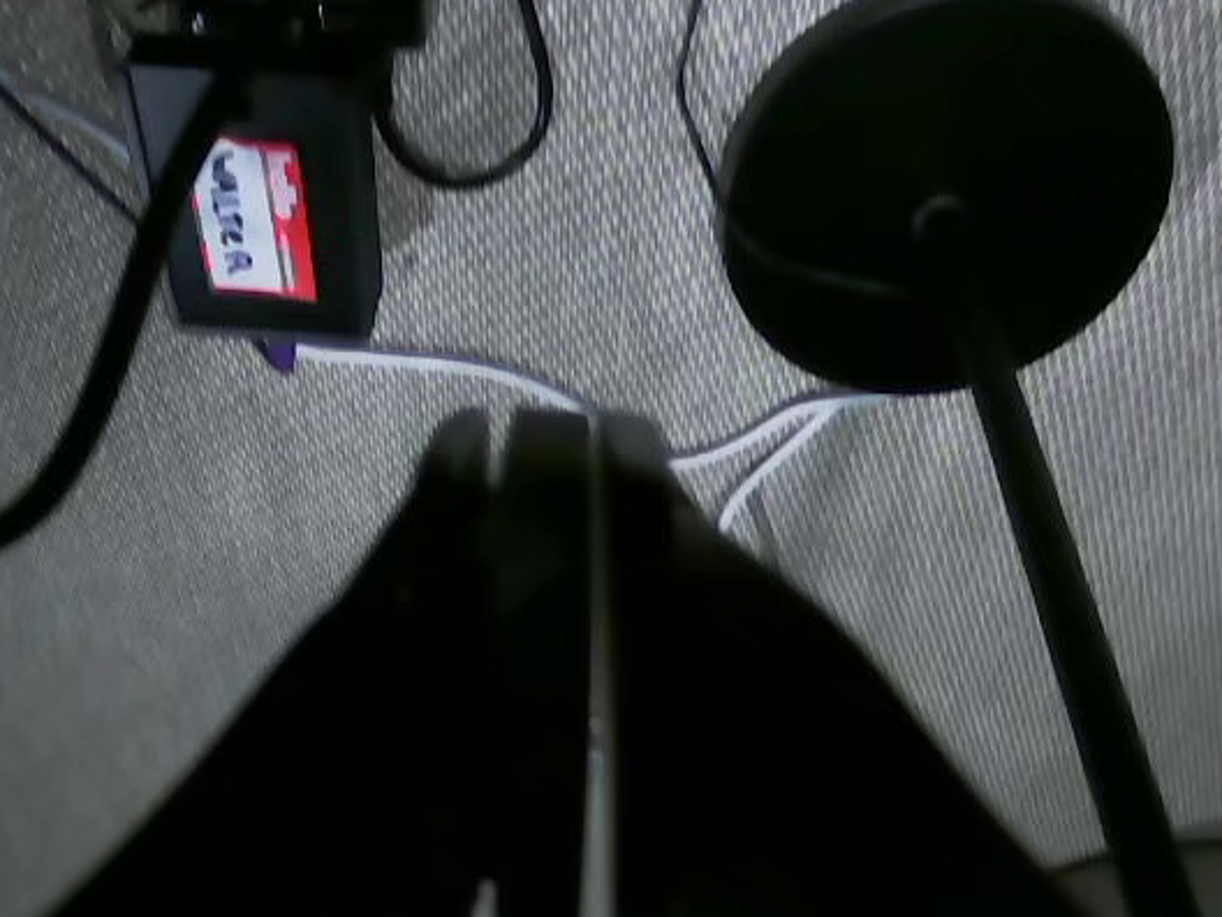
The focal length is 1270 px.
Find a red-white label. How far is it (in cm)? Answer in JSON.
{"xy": [255, 228], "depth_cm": 52.5}
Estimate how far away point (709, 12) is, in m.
0.514
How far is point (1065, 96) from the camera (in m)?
0.523
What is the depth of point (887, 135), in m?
0.534
